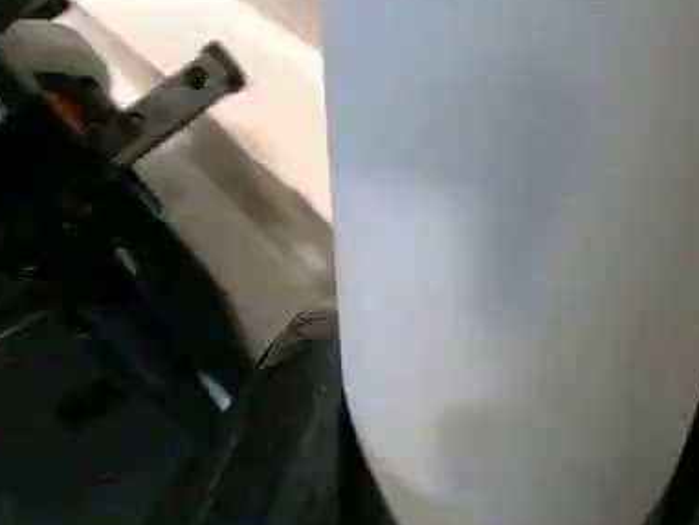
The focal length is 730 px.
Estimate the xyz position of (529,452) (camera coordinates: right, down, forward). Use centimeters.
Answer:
(1.6, 1.7, 6.2)

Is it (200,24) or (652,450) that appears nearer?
(652,450)

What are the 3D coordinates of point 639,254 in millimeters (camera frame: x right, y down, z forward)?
(22, -1, 52)

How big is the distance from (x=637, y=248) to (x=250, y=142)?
26.8 centimetres

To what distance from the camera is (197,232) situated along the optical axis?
1.031 feet

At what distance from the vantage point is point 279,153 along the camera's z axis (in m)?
0.300

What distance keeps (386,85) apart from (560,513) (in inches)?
1.66

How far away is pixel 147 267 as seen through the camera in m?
0.232

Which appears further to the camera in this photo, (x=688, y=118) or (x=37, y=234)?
(x=37, y=234)

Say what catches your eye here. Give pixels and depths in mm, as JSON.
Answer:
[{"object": "tube", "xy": [538, 210], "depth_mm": 51}]

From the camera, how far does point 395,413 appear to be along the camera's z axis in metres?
0.066

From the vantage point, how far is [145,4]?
1.337 feet

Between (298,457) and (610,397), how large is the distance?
27 mm

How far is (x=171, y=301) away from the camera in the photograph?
9.07 inches

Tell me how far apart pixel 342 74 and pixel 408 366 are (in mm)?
25

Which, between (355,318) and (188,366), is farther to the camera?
(188,366)

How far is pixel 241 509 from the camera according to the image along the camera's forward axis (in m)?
0.058

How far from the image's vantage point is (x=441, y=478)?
6.6 cm
